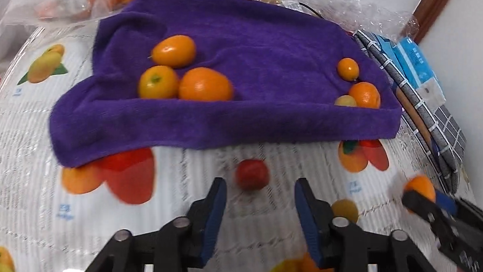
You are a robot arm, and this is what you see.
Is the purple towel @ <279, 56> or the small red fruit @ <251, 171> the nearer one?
The small red fruit
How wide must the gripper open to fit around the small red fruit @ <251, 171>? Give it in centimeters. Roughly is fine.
2 cm
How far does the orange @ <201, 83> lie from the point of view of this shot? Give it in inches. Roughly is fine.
5 in
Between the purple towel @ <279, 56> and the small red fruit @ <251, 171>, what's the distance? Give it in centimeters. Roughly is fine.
16 cm
